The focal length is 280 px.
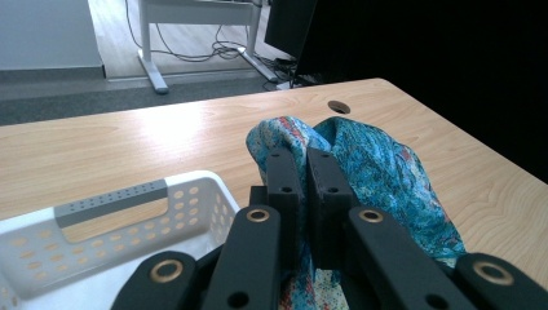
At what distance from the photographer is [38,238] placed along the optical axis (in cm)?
20.1

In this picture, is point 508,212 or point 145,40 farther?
point 145,40

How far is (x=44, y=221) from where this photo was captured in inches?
7.73

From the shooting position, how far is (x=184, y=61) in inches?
75.45

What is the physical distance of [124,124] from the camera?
398 millimetres

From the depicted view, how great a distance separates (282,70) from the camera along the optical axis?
2107mm

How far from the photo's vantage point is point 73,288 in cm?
23.2

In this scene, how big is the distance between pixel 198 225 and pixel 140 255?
5.9 centimetres

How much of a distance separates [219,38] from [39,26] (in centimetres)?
129.3

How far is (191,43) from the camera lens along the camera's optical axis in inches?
85.43

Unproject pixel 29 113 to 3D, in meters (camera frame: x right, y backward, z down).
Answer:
(-1.091, -1.241, -0.188)

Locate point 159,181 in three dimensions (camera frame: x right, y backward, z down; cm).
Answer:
(-9.9, -24.3, 2.3)

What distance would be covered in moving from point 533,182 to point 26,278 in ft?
2.43

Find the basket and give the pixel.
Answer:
(123, 220)

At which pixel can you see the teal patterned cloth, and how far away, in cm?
(388, 175), 12.3 cm

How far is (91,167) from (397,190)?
342 millimetres

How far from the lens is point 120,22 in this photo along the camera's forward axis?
2.18 m

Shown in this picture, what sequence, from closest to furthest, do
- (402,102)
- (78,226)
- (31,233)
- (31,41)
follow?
(31,233) → (78,226) → (402,102) → (31,41)

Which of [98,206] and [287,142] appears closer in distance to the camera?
[287,142]
